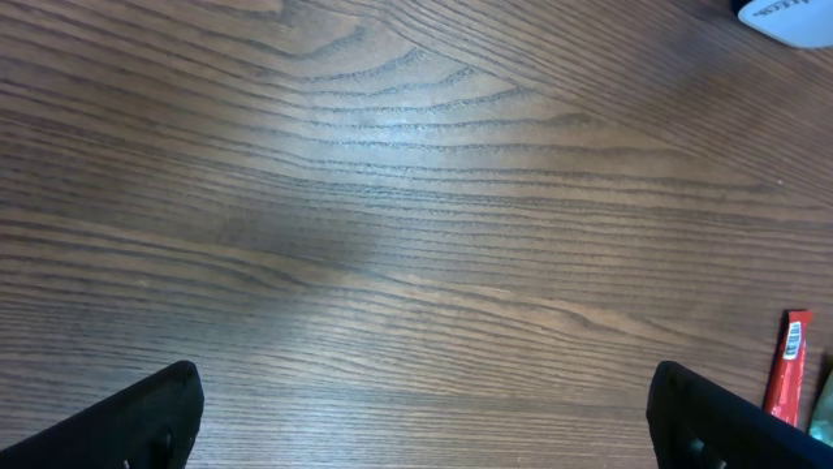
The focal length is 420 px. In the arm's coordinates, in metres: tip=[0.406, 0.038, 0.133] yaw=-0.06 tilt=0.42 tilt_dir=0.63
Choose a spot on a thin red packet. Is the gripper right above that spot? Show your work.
Thin red packet: at (788, 370)
Where the gripper would land: (331, 249)
Error right in the picture ≈ 0.397 m
Error up in the picture ≈ -0.136 m
Picture right, in the arm's axes = (cos(yaw), sin(yaw)) = (cos(-0.06), sin(-0.06)) = (0.998, -0.060)
Picture up, in the arm's axes = (-sin(yaw), cos(yaw)) = (0.060, 0.998)
Move = error right · picture right + error up · picture up = 0.397 · (0.998, -0.060) + (-0.136) · (0.060, 0.998) = (0.388, -0.160) m
Target = tip + move = (0.406, 0.038) + (0.388, -0.160) = (0.794, -0.122) m
Distance to move = √(0.388² + (-0.160)²) = 0.420 m
Lined up (within 0.02 m)? 0.420 ≥ 0.02, so no
